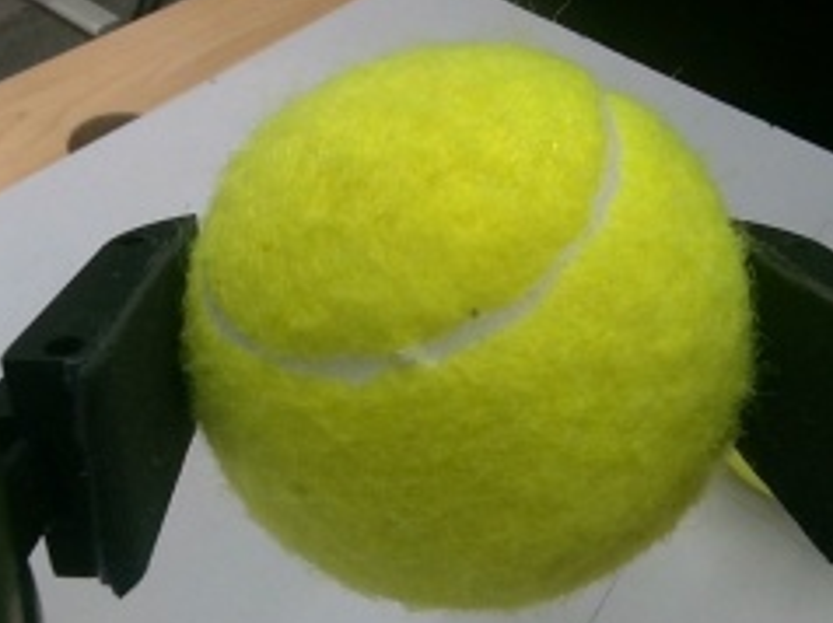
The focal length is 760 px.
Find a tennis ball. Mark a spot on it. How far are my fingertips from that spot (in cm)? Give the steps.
Where the fingertips would meet: pixel (439, 303), depth ≈ 10.8 cm
Tennis ball: pixel (470, 309), depth ≈ 7.3 cm
Forward = object depth - fingertip depth = 7.3 - 10.8 = -3.5 cm
Right of the fingertips ≈ 0.2 cm
Down from the fingertips ≈ 0.2 cm
Distance = √(forward² + right² + down²) = √((-3.5)² + 0.2² + 0.2²) = 3.5 cm
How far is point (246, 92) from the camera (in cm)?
40.5
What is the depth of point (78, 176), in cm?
35.0
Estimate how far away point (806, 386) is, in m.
0.087
